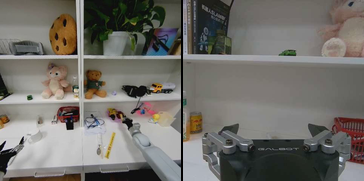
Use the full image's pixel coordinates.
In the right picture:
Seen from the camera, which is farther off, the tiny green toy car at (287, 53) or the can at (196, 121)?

the can

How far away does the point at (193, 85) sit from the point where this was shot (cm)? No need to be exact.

78 centimetres

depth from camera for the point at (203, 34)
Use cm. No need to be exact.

59 centimetres

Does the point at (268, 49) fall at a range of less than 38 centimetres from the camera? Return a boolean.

false

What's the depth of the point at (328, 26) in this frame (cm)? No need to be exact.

55 centimetres

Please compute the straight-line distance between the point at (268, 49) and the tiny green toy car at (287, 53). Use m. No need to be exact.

0.25 metres

